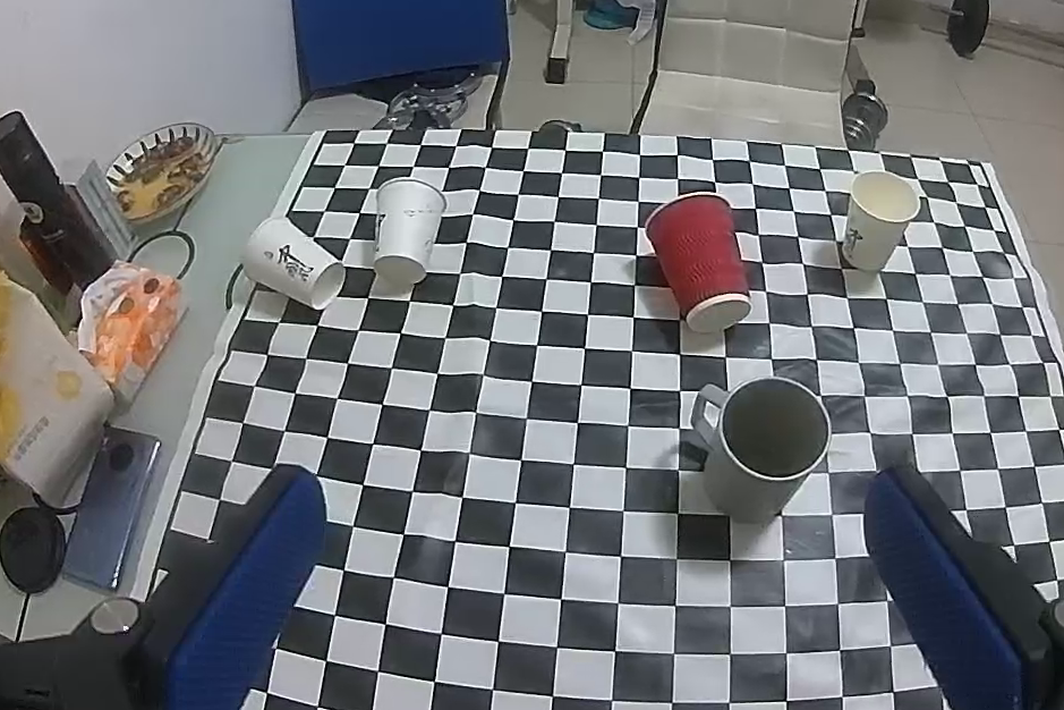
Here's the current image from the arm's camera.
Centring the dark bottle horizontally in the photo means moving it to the right.
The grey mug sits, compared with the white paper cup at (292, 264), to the right in the photo.
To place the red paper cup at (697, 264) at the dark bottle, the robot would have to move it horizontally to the left in the image.
